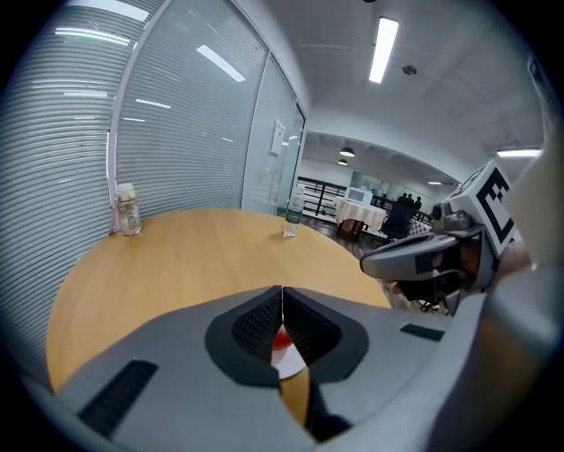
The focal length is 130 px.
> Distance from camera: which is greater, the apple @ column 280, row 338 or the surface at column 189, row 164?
surface at column 189, row 164
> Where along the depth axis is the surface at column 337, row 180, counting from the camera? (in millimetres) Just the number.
4326
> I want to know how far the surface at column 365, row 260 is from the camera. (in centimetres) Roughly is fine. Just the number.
13
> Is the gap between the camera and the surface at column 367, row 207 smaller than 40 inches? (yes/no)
no
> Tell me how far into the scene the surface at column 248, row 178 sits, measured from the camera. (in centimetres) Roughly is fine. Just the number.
137
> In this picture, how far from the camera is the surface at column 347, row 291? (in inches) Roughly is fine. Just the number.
12
